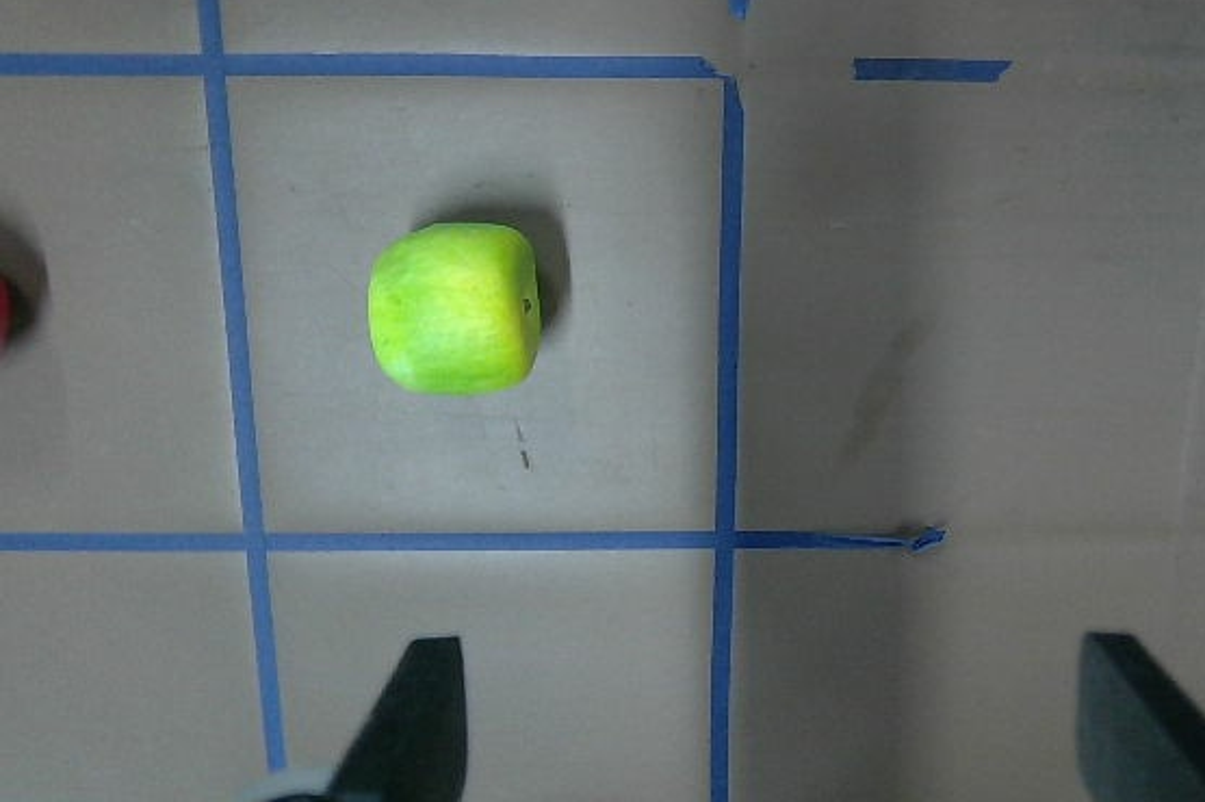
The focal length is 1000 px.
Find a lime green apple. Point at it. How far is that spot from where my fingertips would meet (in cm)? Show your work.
Where the fingertips would meet: pixel (776, 645), depth: about 16.0 cm
Lime green apple: pixel (454, 311), depth: about 41.3 cm
Forward = object depth - fingertip depth = 41.3 - 16.0 = 25.3 cm
Right of the fingertips: about -11.4 cm
Down from the fingertips: about -4.6 cm
Straight-line distance = sqrt(forward^2 + right^2 + down^2) = sqrt(25.3^2 + (-11.4)^2 + (-4.6)^2) = 28.1 cm
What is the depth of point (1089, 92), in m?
0.47
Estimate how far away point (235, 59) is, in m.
0.46
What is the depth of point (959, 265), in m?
0.49
